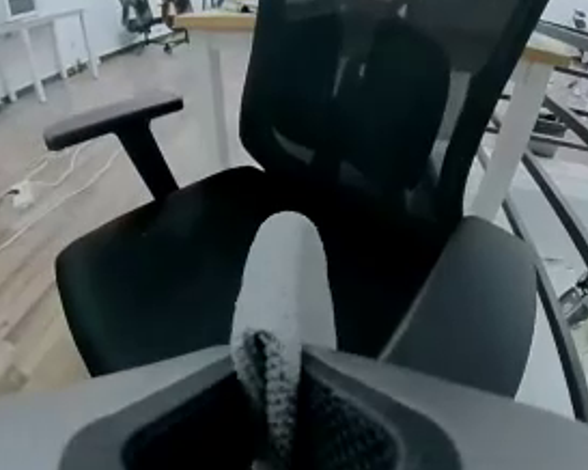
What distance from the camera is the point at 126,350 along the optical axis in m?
0.375

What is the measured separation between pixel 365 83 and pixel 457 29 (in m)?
0.152

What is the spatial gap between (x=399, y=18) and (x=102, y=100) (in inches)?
107.12

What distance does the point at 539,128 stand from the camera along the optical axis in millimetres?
1483

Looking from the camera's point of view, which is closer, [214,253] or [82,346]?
[82,346]

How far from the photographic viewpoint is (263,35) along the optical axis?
0.520 m

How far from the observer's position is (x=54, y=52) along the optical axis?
262.5cm

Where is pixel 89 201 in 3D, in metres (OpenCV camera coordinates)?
(-0.921, -0.131, 1.301)

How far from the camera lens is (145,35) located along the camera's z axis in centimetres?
351.8

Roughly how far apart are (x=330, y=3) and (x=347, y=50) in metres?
0.085

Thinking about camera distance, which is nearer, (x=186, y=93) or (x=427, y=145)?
(x=427, y=145)

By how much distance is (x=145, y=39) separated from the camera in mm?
3609

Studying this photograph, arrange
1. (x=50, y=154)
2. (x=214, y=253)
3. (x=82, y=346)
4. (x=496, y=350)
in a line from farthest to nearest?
(x=50, y=154), (x=214, y=253), (x=82, y=346), (x=496, y=350)

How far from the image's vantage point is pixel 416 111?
41.2cm

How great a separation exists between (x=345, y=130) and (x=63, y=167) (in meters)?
1.687

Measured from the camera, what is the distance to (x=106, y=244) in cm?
48.8

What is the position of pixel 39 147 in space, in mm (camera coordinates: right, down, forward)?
(-1615, -512, 1668)

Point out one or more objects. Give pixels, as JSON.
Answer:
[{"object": "textured grey cloth", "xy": [268, 417]}]
